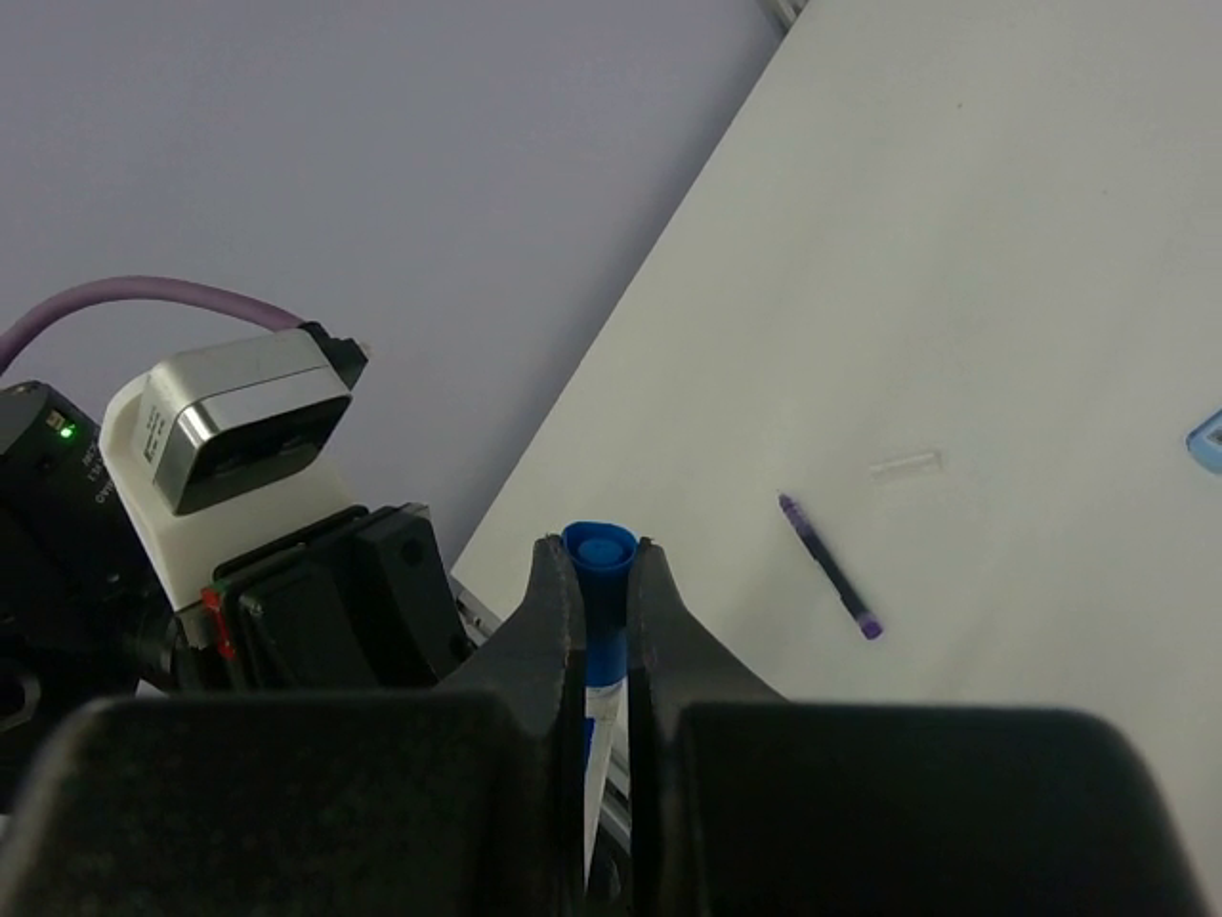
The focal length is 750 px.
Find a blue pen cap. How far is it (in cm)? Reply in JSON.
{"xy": [600, 549], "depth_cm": 14.1}
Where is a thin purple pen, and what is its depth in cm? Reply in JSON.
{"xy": [871, 629], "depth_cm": 40.1}
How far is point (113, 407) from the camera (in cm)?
17.6
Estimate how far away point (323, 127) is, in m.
0.58
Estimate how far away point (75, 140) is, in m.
0.49
